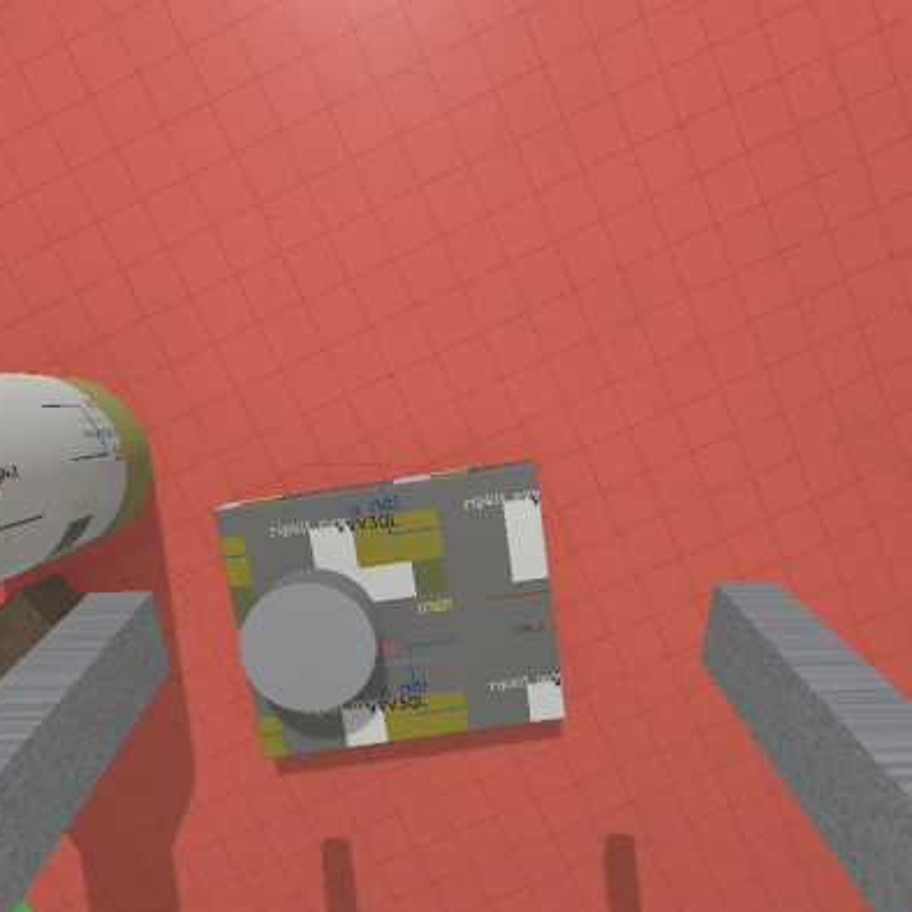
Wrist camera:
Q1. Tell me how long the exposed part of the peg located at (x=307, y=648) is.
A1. 1.4cm

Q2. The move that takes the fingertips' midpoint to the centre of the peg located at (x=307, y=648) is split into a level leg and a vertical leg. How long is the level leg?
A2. 5.1cm

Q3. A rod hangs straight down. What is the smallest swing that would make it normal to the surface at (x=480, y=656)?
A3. 0 degrees

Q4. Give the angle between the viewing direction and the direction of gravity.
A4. 6 degrees

